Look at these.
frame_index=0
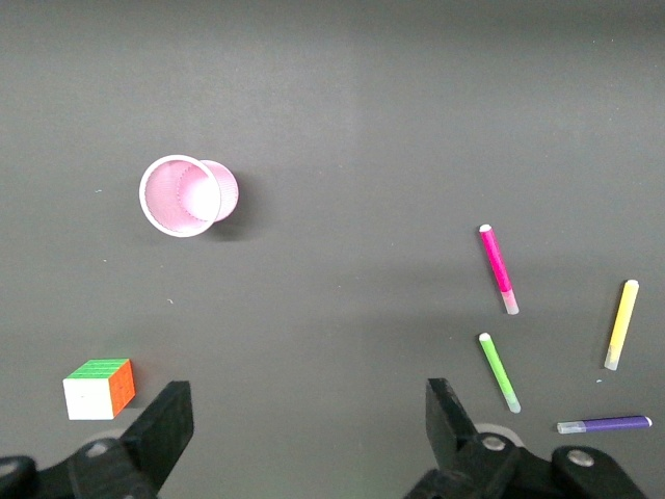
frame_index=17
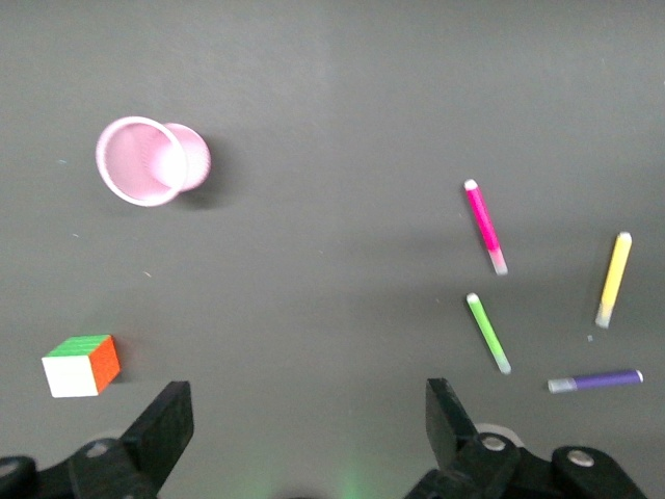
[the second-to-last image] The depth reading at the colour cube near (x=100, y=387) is 53.3 cm.
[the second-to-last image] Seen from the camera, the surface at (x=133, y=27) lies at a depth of 49.5 cm.
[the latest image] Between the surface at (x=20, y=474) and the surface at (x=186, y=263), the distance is 47.0 cm.
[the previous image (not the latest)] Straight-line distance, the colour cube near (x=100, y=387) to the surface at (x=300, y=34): 52.6 cm.
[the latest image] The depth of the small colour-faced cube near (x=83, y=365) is 52.4 cm.
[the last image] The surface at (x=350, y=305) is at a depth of 56.3 cm.
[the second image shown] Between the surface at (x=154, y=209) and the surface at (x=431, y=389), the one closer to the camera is the surface at (x=431, y=389).
